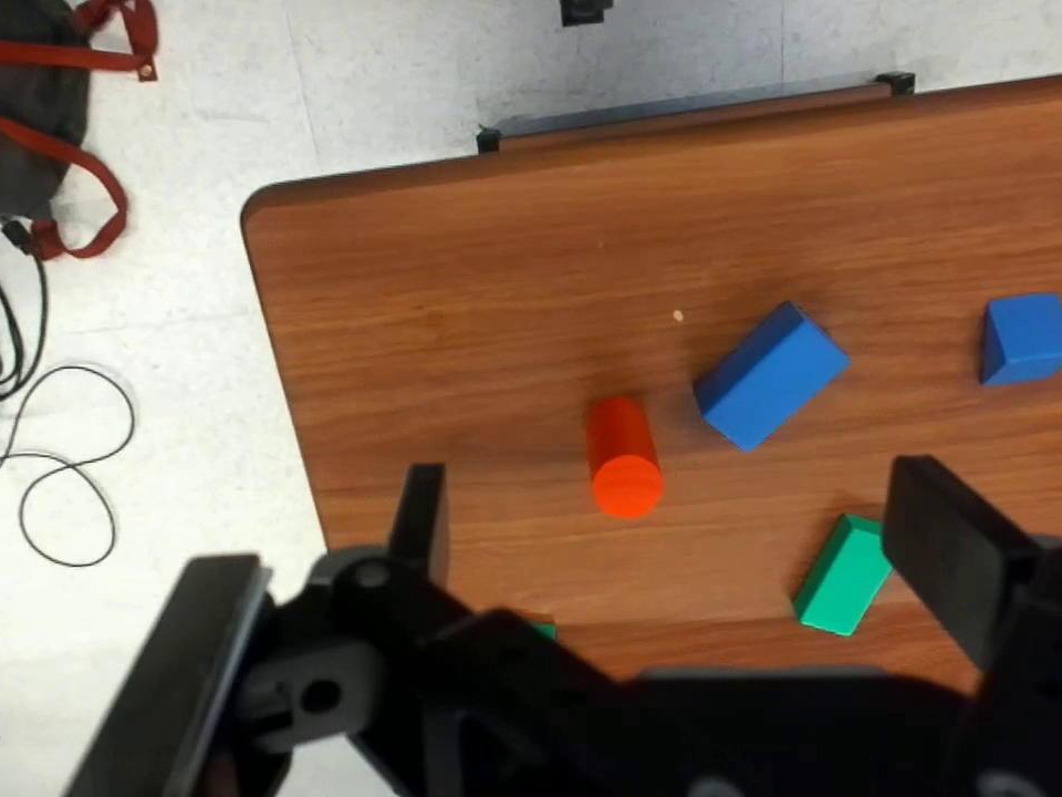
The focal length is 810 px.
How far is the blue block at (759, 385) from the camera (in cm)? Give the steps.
True size ≈ 6.0 cm
Opposite edges: (715, 426), (820, 330)
Apparent size = √((820 − 715)² + (426 − 330)²) = 142 px
Distance = focal length × true size / apparent size = 810 × 6.0 / 142 = 34.2 cm
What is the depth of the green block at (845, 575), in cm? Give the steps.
True size ≈ 3.4 cm
Opposite edges: (817, 560), (875, 592)
Apparent size = √((875 − 817)² + (592 − 560)²) = 66 px
Distance = focal length × true size / apparent size = 810 × 3.4 / 66 = 41.7 cm
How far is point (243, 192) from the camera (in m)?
1.110
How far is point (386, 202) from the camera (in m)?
0.355
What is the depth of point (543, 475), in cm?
40.1
